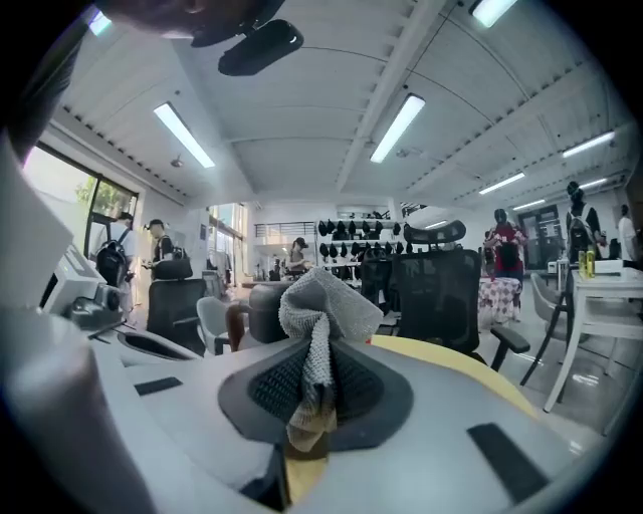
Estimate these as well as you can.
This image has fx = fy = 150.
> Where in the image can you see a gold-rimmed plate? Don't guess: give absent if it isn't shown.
absent
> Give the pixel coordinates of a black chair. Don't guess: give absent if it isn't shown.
x=442, y=292
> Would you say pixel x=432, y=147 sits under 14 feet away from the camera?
Yes.
